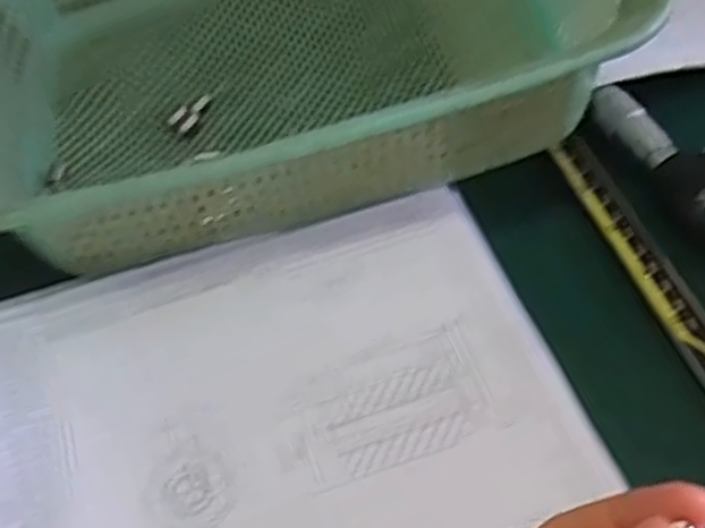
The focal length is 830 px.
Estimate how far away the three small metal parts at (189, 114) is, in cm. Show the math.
Edges: (173, 131), (211, 94)
Real size ≈ 2.6 cm
Apparent size = √((211 - 173)² + (131 - 94)²) = 53 px
Depth = focal length · real size / apparent size = 830 · 2.6 / 53 = 40.7 cm
